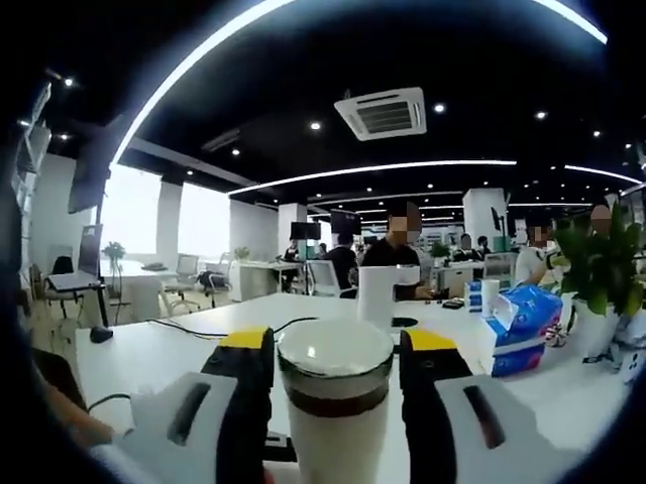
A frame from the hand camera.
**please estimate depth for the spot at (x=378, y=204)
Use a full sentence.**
The distance from the camera to the spot at (x=378, y=204) is 5677 mm.

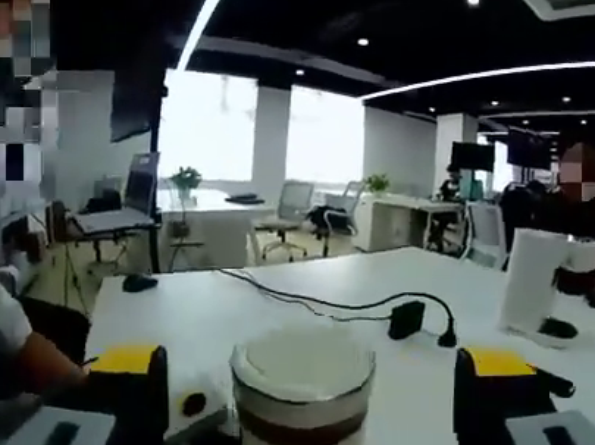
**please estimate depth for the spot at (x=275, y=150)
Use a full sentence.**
The distance from the camera to the spot at (x=275, y=150) is 5305 mm.

